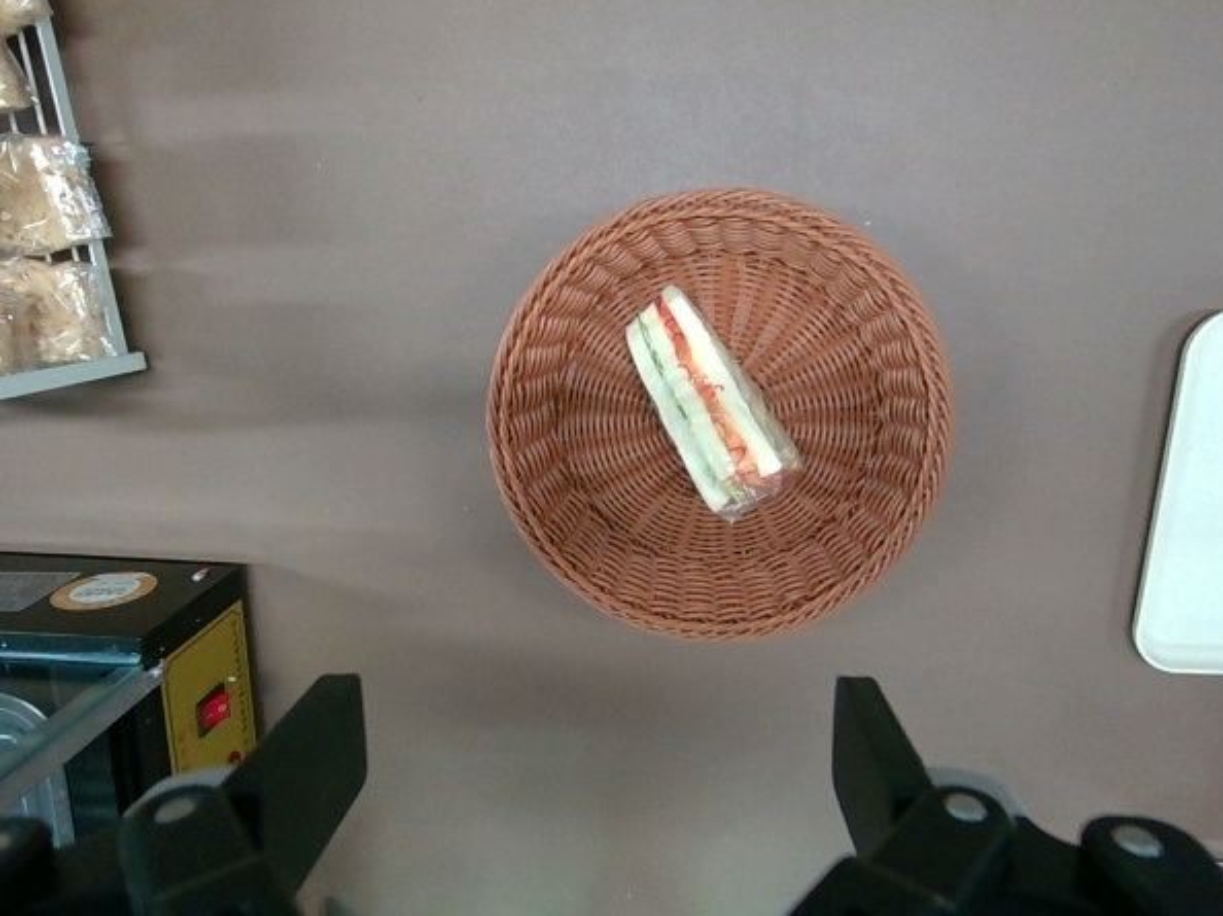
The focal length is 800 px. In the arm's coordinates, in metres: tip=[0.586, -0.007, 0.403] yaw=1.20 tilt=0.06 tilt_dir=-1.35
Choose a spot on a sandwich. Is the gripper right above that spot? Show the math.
Sandwich: at (713, 402)
Going straight down, the gripper lands at: (667, 415)
Error right in the picture ≈ 0.026 m
Error up in the picture ≈ 0.009 m
Picture right, in the arm's axes = (cos(yaw), sin(yaw)) = (cos(1.20), sin(1.20)) = (0.362, 0.932)
Picture up, in the arm's axes = (-sin(yaw), cos(yaw)) = (-0.932, 0.362)
Move = error right × picture right + error up × picture up = 0.026 × (0.362, 0.932) + 0.009 × (-0.932, 0.362) = (0.001, 0.027) m
New position = tip + move = (0.586, -0.007) + (0.001, 0.027) = (0.587, 0.020) m
Distance to move = √(0.001² + 0.027²) = 0.027 m
Lined up (within 0.02 m)? 0.027 ≥ 0.02, so no
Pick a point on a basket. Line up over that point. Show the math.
Basket: at (558, 482)
Going straight down, the gripper lands at: (667, 415)
Error right in the picture ≈ -0.080 m
Error up in the picture ≈ -0.060 m
Picture right, in the arm's axes = (cos(yaw), sin(yaw)) = (cos(1.20), sin(1.20)) = (0.362, 0.932)
Picture up, in the arm's axes = (-sin(yaw), cos(yaw)) = (-0.932, 0.362)
Move = error right × picture right + error up × picture up = -0.080 × (0.362, 0.932) + (-0.060) × (-0.932, 0.362) = (0.027, -0.096) m
New position = tip + move = (0.586, -0.007) + (0.027, -0.096) = (0.613, -0.103) m
Distance to move = √(0.027² + (-0.096)²) = 0.100 m
Lined up before moving (within 0.02 m)? 0.100 ≥ 0.02, so no
